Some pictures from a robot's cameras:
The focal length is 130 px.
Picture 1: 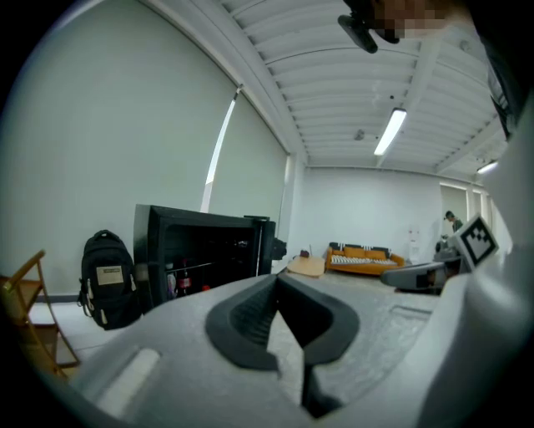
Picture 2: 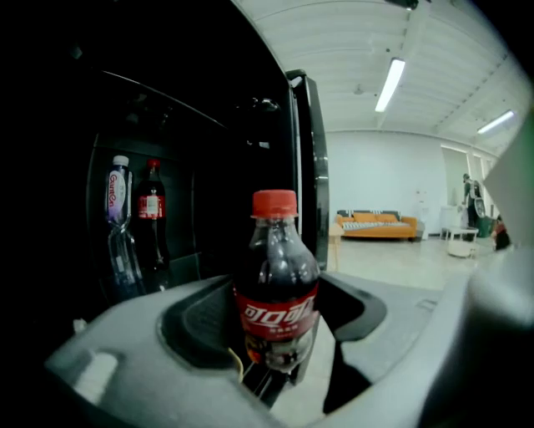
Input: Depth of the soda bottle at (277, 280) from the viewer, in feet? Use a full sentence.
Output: As far as I can tell, the soda bottle at (277, 280) is 0.2 feet from the camera.
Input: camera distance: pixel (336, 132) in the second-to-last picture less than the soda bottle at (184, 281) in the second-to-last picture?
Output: no
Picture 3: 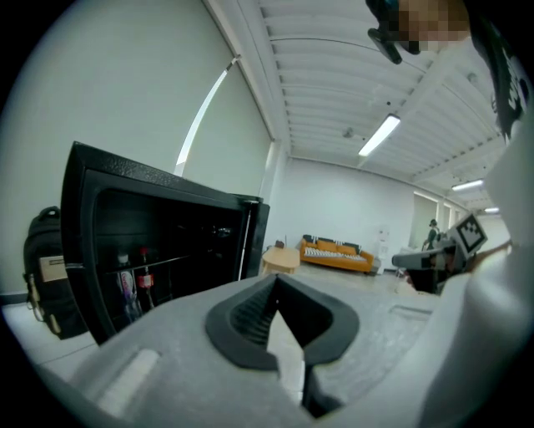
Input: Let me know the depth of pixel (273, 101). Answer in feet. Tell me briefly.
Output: The z-distance from the camera to pixel (273, 101) is 5.0 feet.
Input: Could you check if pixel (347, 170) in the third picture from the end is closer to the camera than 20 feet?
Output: yes
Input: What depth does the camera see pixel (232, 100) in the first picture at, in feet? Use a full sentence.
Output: The estimated depth of pixel (232, 100) in the first picture from the camera is 3.6 feet.
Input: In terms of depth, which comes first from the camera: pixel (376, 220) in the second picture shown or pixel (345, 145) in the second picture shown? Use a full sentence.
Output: Weighing pixel (376, 220) in the second picture shown against pixel (345, 145) in the second picture shown for camera distance, the nearer is pixel (376, 220) in the second picture shown.
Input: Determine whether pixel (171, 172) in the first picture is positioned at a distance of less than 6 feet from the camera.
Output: yes
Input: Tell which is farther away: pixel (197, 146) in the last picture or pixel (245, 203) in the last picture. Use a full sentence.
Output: Depth comparison of pixel (197, 146) in the last picture and pixel (245, 203) in the last picture: the farther is pixel (197, 146) in the last picture.
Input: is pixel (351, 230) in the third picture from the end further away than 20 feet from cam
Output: no
